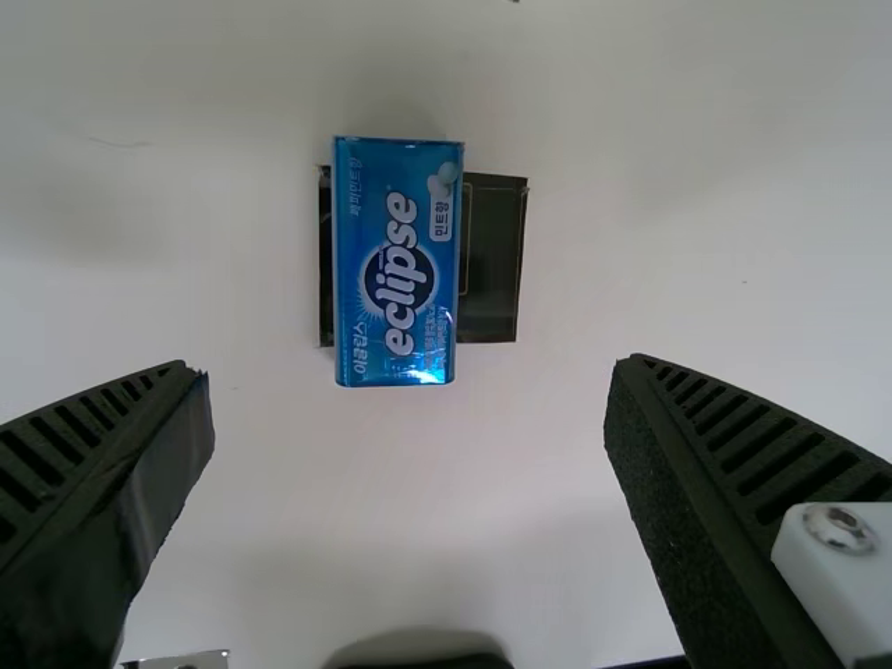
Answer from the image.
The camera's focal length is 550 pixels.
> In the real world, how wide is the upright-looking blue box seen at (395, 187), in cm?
About 3.8 cm, judging by the image.
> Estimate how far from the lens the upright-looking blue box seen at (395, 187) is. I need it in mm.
About 158 mm.
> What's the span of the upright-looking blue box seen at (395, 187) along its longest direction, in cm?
Estimated 7.5 cm.
